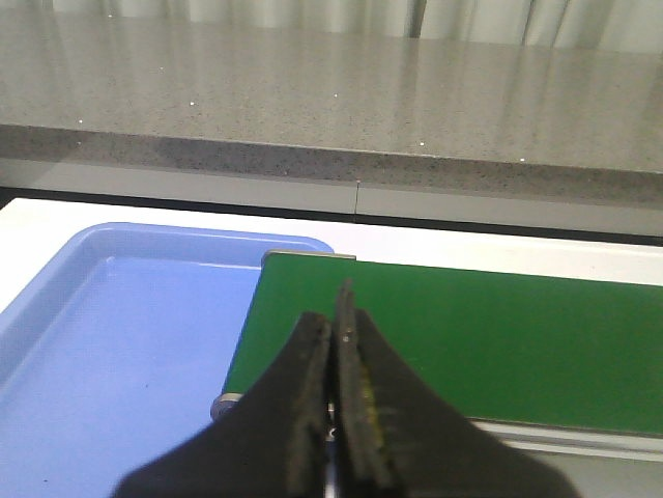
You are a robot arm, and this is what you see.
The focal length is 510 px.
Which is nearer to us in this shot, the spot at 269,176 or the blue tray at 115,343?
the blue tray at 115,343
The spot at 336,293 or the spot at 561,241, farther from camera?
the spot at 561,241
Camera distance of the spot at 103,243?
51.8 centimetres
